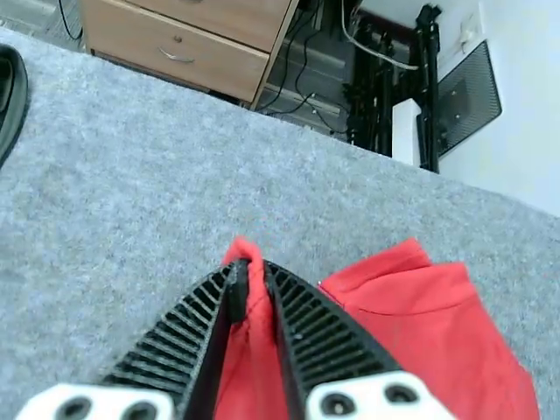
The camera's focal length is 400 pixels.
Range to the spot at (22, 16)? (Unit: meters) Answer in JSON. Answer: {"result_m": 1.075}
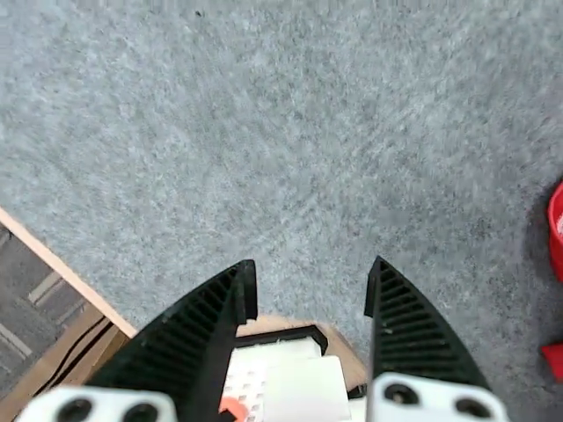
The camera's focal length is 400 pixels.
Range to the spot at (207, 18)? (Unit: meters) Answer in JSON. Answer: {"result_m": 0.189}
